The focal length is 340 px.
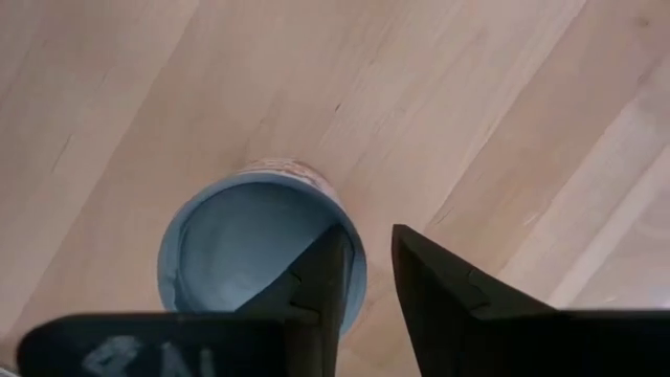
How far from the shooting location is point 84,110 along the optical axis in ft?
0.47

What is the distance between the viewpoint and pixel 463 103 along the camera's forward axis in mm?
155

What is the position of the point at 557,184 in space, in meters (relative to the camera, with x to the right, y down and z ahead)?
(0.111, -0.002, 0.167)

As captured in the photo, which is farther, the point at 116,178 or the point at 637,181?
the point at 637,181

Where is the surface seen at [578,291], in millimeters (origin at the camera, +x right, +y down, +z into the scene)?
(131, 55, 179)

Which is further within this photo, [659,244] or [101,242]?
[659,244]

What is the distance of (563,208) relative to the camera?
0.17 metres

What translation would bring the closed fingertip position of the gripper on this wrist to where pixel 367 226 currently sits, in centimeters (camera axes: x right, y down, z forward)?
(0.6, 0.0, 5.4)

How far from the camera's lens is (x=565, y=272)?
17.6 centimetres

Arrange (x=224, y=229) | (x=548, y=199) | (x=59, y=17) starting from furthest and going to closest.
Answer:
1. (x=548, y=199)
2. (x=59, y=17)
3. (x=224, y=229)

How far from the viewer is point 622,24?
0.507ft

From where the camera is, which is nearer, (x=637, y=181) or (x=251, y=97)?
(x=251, y=97)

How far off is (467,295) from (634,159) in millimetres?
168

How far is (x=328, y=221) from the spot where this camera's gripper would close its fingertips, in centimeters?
1.5

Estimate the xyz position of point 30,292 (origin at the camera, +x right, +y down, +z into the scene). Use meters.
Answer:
(-0.141, 0.048, 0.156)

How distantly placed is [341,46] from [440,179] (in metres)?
0.08

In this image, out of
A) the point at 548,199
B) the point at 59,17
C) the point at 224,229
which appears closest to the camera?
the point at 224,229

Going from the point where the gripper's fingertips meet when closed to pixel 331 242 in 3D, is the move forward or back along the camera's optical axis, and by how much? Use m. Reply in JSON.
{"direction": "back", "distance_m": 0.019}

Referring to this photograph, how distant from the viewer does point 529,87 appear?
156 millimetres

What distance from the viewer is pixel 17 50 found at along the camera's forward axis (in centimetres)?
13.7

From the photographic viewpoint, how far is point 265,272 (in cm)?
11.6

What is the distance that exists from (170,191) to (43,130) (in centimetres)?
5.7

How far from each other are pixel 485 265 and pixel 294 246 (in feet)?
0.36

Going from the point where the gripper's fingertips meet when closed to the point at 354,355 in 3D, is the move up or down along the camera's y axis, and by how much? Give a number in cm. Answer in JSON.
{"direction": "down", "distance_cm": 6.8}

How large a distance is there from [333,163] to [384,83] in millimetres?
43

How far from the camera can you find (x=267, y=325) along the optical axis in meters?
0.03

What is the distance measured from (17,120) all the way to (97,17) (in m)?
0.06
